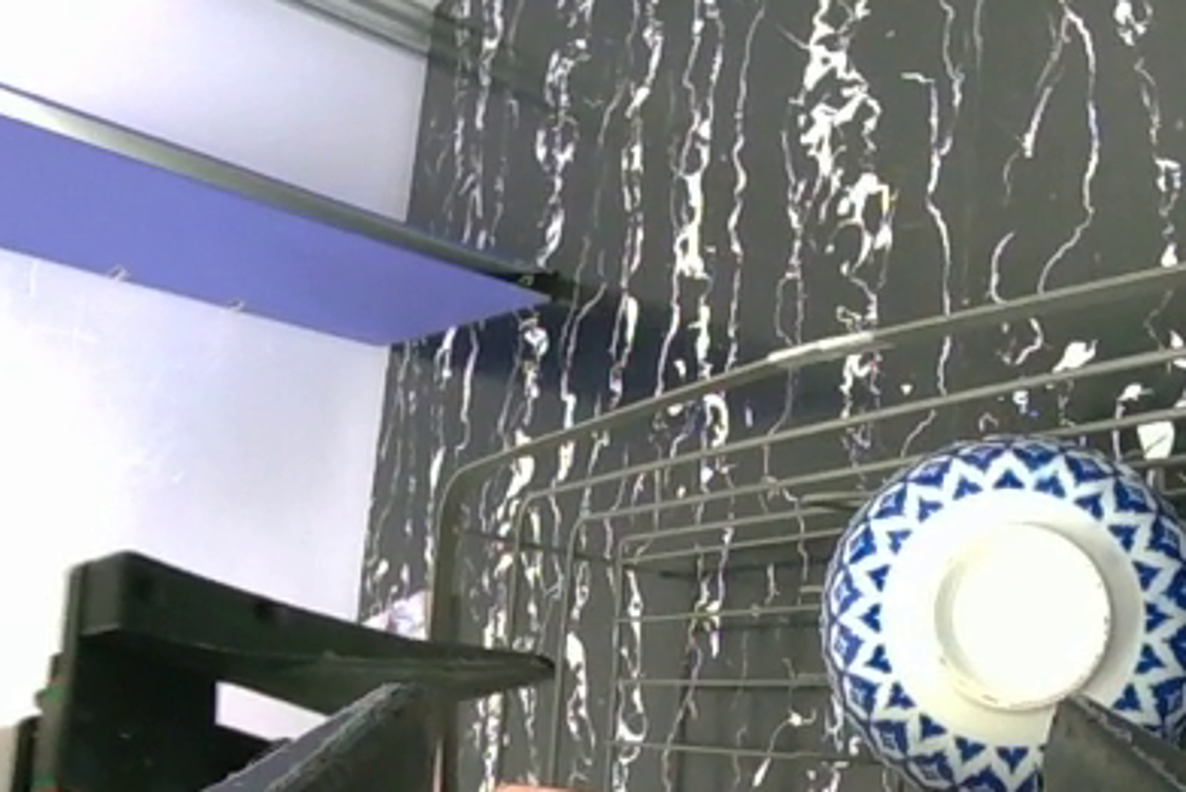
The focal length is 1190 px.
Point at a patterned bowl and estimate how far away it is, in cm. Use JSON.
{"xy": [1011, 578], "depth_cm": 31.0}
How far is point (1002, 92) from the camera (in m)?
0.478
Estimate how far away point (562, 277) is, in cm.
74.2
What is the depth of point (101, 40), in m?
0.837
